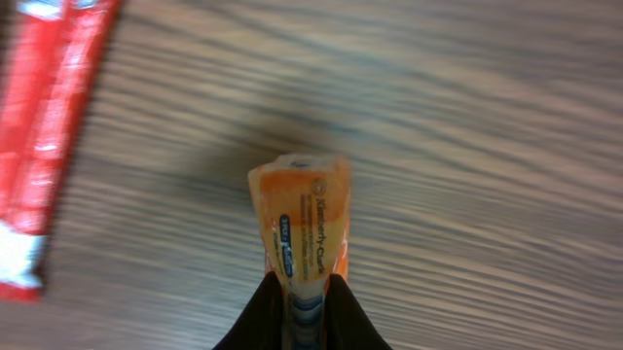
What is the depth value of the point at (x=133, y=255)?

5.4 in

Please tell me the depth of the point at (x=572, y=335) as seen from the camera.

5.8 in

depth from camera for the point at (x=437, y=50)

5.2 in

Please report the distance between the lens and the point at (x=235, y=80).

5.1 in

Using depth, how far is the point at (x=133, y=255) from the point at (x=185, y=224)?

1.1 in

